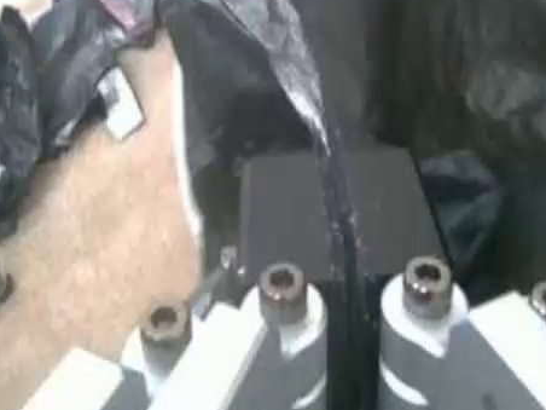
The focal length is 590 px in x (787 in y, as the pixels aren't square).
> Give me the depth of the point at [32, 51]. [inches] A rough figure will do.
40 inches
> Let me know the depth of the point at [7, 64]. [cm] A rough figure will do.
99 centimeters
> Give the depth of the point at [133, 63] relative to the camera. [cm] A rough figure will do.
109 centimeters
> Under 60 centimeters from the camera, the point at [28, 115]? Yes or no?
no
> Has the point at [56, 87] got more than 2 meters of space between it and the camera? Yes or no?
no
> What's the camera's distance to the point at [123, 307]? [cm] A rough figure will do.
78 centimeters
